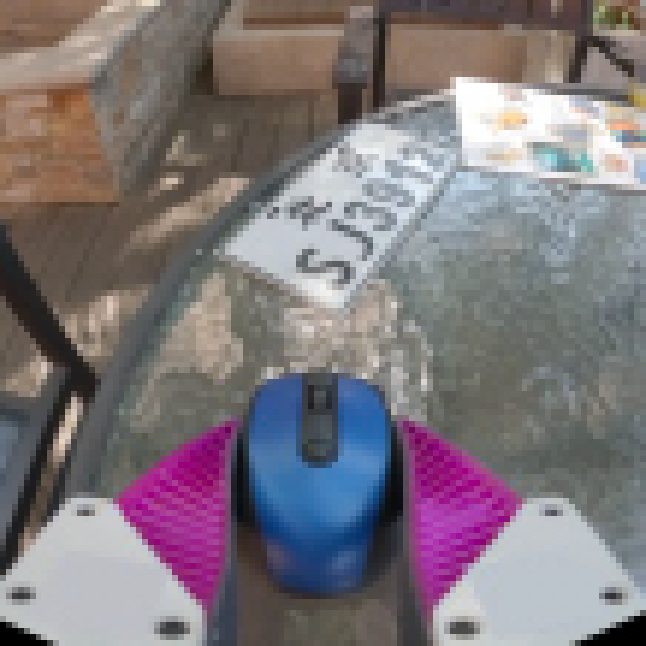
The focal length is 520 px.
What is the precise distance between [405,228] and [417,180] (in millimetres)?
51

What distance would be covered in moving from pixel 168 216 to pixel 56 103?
47.5 centimetres

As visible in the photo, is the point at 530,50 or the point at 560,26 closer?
the point at 560,26

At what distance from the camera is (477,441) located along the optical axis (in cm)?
22.9

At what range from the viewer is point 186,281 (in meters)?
0.293

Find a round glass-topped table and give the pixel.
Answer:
(542, 317)

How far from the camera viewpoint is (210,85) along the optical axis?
200.0cm

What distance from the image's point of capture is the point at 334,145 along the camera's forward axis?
0.375m

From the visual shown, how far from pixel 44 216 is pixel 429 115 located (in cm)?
146.2

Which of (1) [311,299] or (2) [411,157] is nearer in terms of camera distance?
(1) [311,299]

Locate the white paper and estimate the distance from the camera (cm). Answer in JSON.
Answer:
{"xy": [346, 216], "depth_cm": 32.2}

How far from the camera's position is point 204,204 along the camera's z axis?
1.493 m

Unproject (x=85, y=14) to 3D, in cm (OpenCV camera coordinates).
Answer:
(-150.2, -186.2, 256.7)

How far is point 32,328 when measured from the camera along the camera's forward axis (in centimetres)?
53.3

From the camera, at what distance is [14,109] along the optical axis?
1227 mm

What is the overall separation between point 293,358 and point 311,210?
4.41 inches

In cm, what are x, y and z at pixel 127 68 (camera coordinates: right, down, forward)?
(-61.6, -77.4, 139.2)

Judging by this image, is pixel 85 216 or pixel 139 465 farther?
pixel 85 216

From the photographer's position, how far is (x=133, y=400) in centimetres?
24.4
